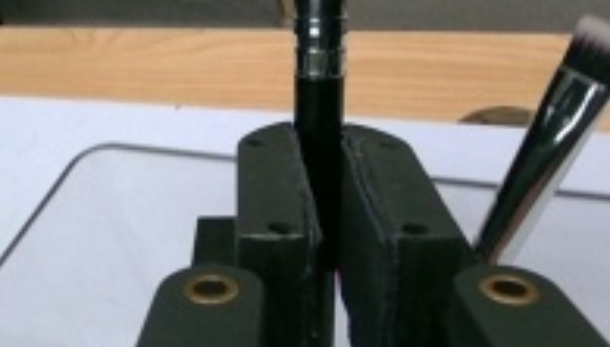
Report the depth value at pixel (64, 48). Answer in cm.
41.6 centimetres
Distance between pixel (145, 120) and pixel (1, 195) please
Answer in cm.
7.3 centimetres
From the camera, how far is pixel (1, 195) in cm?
29.3 centimetres
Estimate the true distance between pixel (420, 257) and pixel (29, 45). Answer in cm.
40.9 centimetres
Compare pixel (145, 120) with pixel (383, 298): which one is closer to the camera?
pixel (383, 298)
